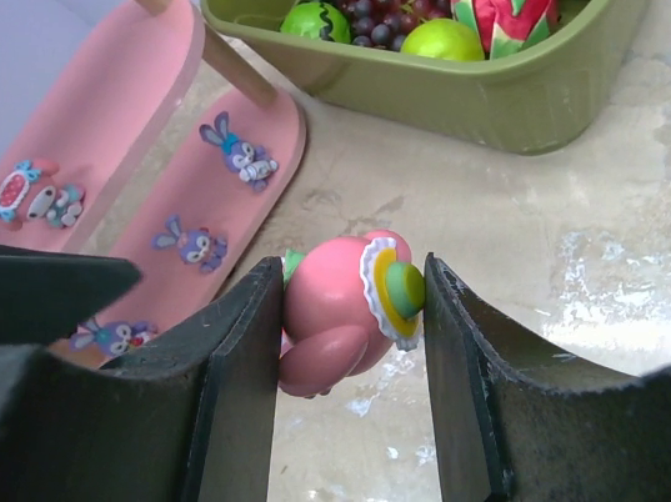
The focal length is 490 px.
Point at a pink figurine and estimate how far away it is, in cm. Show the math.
Position in the image: (30, 195)
Endpoints: (35, 160), (38, 219)
Size in the image = √((38 - 35)² + (219 - 160)²) = 59 px
Actual size ≈ 4.3 cm
Depth = focal length × actual size / size in the image = 490 × 4.3 / 59 = 35.7 cm
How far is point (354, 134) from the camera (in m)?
0.543
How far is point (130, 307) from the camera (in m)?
0.562
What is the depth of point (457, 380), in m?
0.091
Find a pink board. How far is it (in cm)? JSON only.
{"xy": [103, 115], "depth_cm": 42.5}
